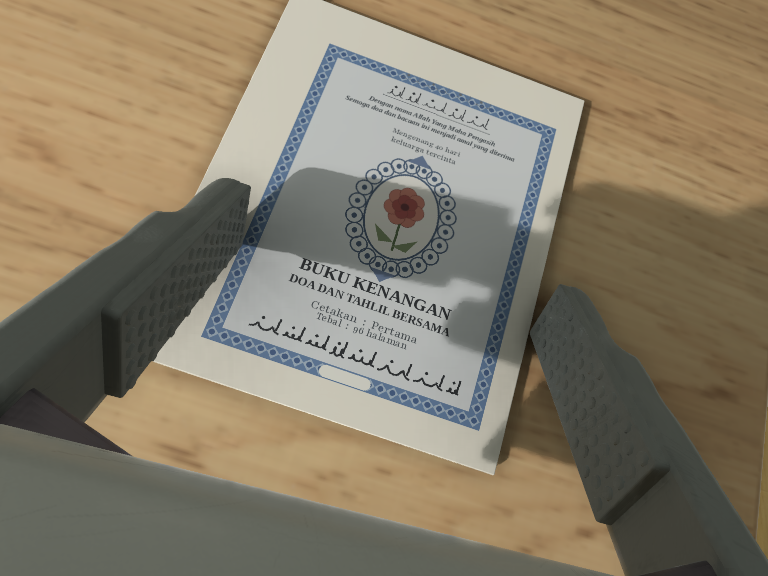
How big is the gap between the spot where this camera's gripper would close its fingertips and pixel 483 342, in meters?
0.04

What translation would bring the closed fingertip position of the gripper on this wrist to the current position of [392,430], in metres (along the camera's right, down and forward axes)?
(-0.003, 0.054, -0.005)

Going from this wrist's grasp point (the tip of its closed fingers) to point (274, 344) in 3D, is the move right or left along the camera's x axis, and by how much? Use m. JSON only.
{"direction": "left", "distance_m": 0.041}

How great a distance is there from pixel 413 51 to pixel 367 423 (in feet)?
0.47

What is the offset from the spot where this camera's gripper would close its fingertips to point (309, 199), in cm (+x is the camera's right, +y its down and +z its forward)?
(-3.2, -2.3, 0.9)

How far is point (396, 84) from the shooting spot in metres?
0.17

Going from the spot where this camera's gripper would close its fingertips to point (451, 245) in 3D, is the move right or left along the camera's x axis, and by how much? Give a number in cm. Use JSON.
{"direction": "right", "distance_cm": 1.9}

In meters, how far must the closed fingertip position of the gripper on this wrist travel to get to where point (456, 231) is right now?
0.03

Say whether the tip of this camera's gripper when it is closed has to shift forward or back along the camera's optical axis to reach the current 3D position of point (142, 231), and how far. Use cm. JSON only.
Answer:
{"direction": "back", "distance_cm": 4.9}

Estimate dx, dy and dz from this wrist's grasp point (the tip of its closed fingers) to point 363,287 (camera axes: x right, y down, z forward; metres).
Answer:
(-0.013, 0.008, 0.005)

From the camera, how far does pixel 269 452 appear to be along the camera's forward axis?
0.14m

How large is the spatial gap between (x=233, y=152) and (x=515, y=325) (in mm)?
117

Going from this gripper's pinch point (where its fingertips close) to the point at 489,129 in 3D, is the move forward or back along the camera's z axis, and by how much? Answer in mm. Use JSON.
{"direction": "forward", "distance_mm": 25}

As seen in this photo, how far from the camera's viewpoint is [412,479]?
0.474ft

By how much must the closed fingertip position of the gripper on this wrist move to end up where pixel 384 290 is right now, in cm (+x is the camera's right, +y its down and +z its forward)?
(-0.5, 0.9, 0.5)

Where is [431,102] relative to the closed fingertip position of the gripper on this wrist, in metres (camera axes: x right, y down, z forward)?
(0.013, -0.064, 0.024)

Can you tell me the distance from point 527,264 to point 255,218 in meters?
0.10

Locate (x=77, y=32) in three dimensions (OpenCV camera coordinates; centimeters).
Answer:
(-11.5, -9.5, 16.4)

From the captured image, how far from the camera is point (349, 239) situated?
0.504 feet

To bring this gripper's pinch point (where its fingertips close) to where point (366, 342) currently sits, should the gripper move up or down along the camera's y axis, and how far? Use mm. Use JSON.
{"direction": "down", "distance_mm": 26}
